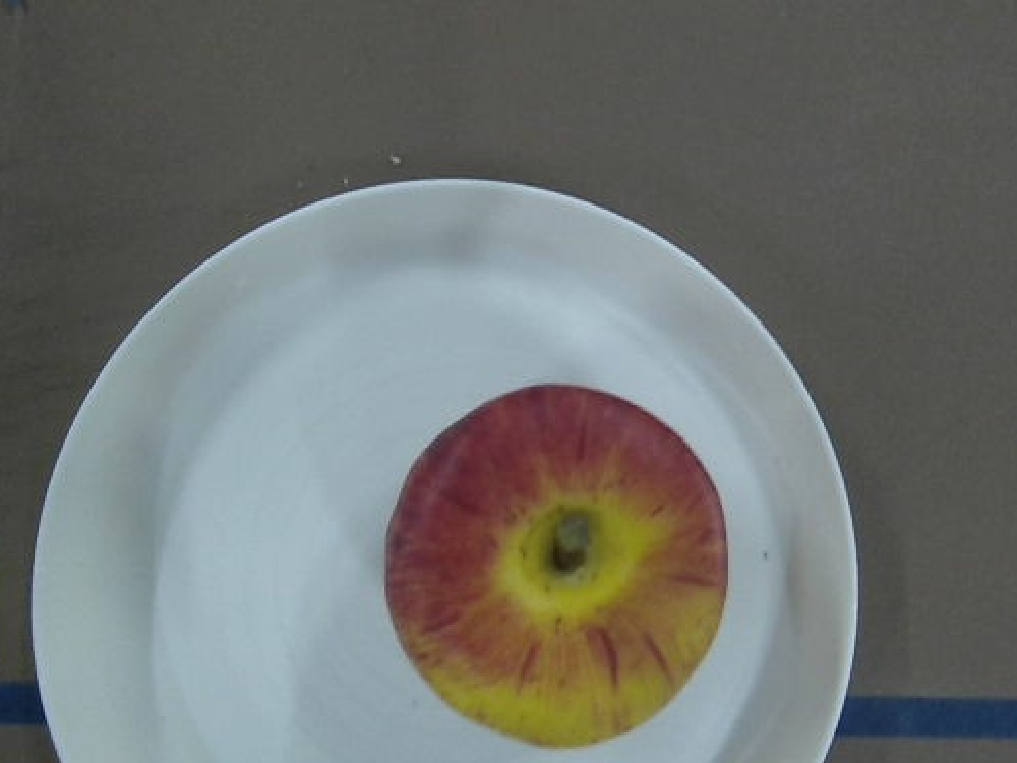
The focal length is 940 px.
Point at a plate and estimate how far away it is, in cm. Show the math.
Location: (255, 741)
Endpoints: (37, 538), (851, 538)
Apparent size = 851 − 37 = 814 px
Actual size ≈ 18.7 cm
Distance from the camera = focal length × actual size ÷ apparent size = 940 × 18.7 ÷ 814 = 21.6 cm
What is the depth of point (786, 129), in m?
0.242
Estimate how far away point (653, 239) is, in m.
0.221
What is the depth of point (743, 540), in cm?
22.9
